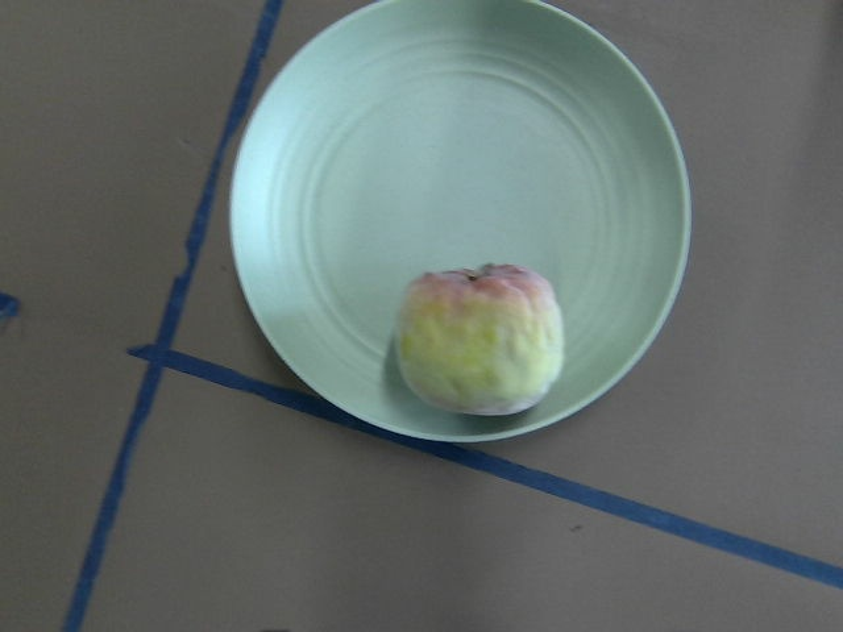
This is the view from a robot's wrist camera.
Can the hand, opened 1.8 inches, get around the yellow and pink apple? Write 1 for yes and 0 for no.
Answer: 0
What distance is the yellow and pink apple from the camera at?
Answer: About 10.0 inches from the camera.
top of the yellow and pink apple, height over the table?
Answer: It reaches 3.0 inches.
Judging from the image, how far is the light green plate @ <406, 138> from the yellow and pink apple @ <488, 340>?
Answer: Looks like 5.4 inches.
